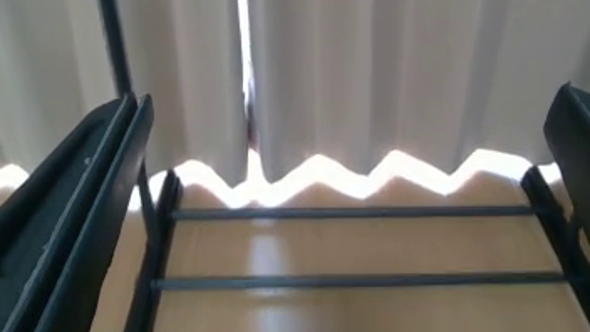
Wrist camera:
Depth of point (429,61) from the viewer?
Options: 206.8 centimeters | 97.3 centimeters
97.3 centimeters
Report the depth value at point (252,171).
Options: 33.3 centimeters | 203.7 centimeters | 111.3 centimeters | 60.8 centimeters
111.3 centimeters
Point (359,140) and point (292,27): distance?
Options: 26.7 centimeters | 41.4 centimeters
26.7 centimeters
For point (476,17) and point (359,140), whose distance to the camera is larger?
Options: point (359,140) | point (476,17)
point (359,140)
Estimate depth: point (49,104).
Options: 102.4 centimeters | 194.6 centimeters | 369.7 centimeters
102.4 centimeters
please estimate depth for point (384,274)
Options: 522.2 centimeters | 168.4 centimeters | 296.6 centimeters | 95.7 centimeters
95.7 centimeters
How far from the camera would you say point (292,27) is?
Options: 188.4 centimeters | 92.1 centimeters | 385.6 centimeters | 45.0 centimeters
92.1 centimeters
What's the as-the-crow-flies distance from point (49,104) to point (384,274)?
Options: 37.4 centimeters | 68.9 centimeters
68.9 centimeters
